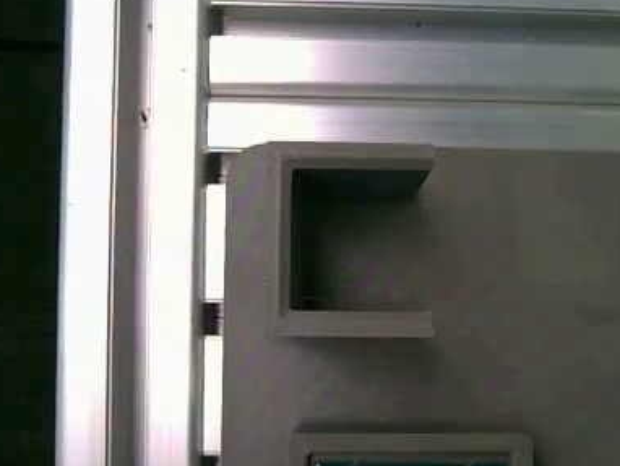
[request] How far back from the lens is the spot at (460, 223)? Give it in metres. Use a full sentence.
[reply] The camera sees the spot at (460, 223) at a depth of 0.165 metres.
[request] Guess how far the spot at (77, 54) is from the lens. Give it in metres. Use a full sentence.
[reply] Looking through the camera, the spot at (77, 54) is about 0.180 metres away.
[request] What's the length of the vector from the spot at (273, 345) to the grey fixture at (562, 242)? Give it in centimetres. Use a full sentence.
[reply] The segment joining the spot at (273, 345) and the grey fixture at (562, 242) has a length of 7.9 centimetres.
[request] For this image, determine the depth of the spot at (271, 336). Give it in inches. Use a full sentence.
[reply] The spot at (271, 336) appears at a camera distance of 6.5 inches.
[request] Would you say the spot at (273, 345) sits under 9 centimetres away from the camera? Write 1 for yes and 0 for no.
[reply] 0
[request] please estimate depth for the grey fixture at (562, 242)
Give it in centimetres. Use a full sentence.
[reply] In this image, the depth of the grey fixture at (562, 242) is roughly 16.2 centimetres.
